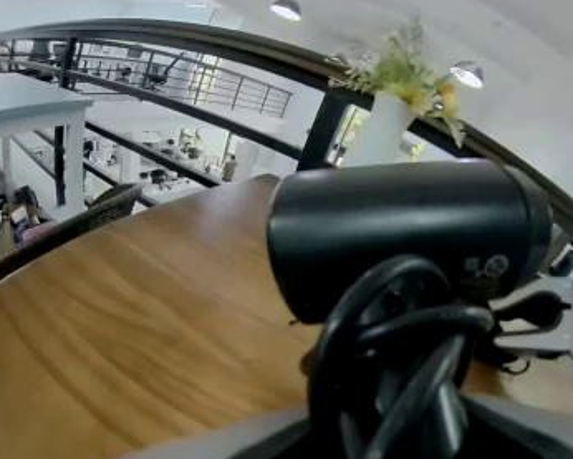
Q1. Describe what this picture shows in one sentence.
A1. A dark cylindrical device with a looped cable is close to the camera at a wooden table, with flowers in a white vase and a railing overlooking a bright, open indoor space behind it.

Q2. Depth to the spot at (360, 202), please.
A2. 4 inches

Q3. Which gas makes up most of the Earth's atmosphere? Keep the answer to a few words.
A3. Nitrogen

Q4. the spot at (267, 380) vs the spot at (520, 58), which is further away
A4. The spot at (520, 58)

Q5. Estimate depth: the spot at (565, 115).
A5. 68 inches

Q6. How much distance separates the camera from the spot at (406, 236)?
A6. 4 inches

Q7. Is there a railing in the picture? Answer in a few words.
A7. Yes, there is.

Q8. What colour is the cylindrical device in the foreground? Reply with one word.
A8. Black

